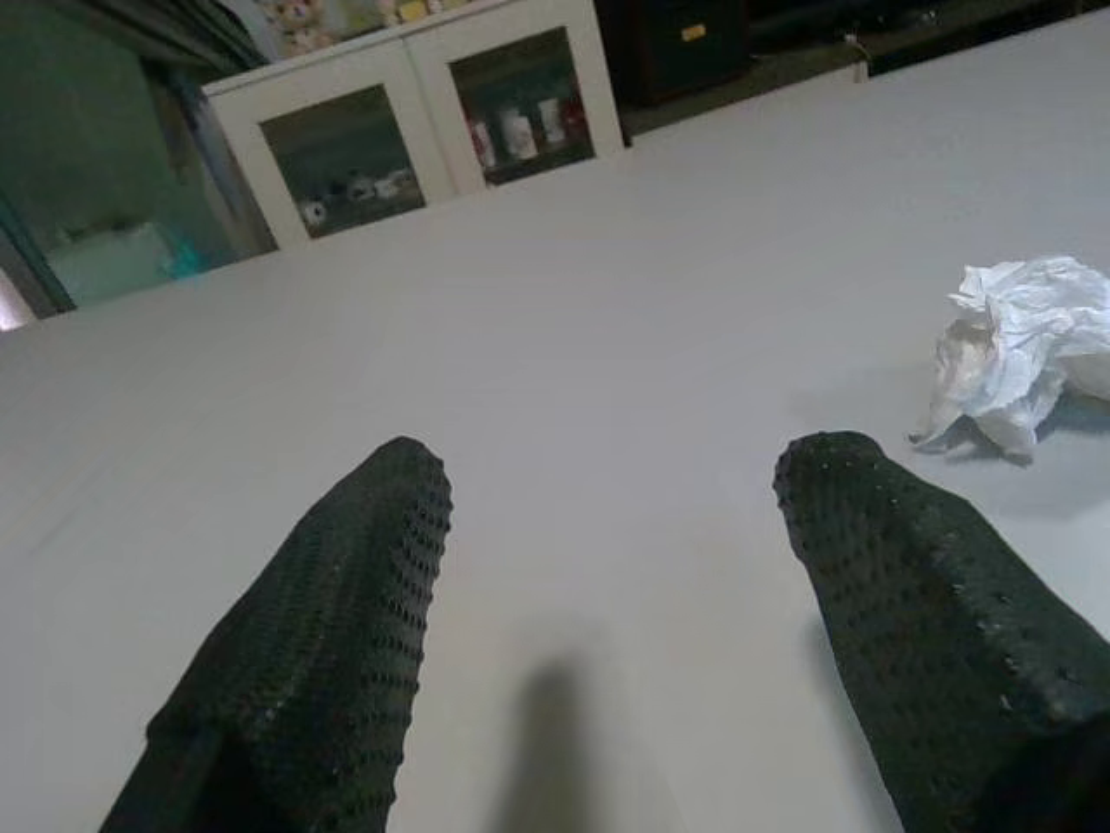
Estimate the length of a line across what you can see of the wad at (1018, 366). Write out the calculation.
True size: about 4.7 cm
Endpoints: (1003, 451), (1038, 260)
Apparent size = sqrt((1038 - 1003)^2 + (451 - 260)^2) = 194 px
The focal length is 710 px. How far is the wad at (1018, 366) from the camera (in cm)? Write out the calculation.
Distance = focal length * true size / apparent size = 710 * 4.7 / 194 = 17.2 cm
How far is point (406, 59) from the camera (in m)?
1.06
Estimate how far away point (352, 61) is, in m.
1.04
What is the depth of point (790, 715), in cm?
12.9
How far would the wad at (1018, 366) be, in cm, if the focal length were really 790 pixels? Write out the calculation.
Distance = focal length * true size / apparent size = 790 * 4.7 / 194 = 19.1 cm
